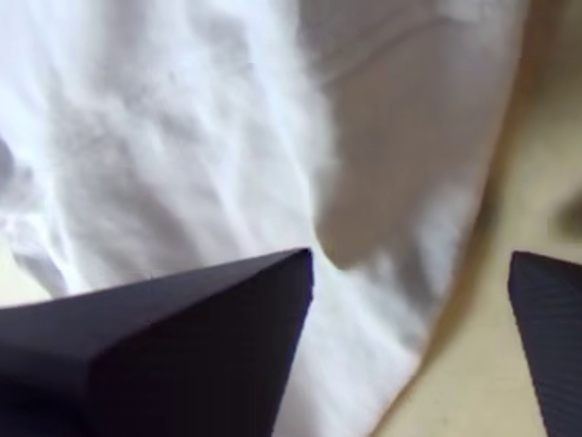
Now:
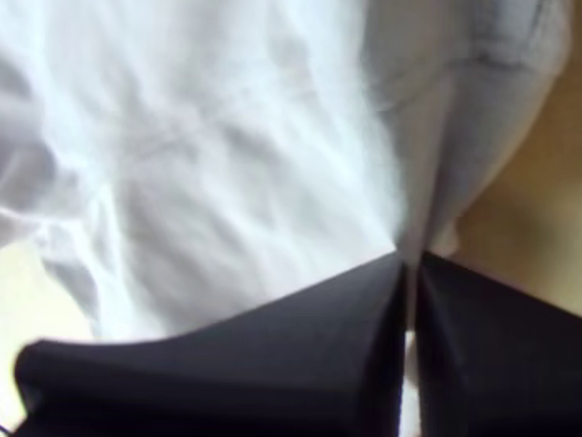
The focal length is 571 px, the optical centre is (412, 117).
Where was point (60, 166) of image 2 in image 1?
[16, 161]
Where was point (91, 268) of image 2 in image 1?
[55, 260]
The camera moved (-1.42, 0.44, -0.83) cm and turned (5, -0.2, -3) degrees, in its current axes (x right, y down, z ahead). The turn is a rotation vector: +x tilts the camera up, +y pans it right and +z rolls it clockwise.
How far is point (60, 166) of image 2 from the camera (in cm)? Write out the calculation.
Match in image 1: (16, 161)
Lens distortion: too large to triangulate
Estimated depth ≈ 16.4 cm
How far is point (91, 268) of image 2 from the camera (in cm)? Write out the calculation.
Match in image 1: (55, 260)
Lens distortion: too large to triangulate
Estimated depth ≈ 17.7 cm
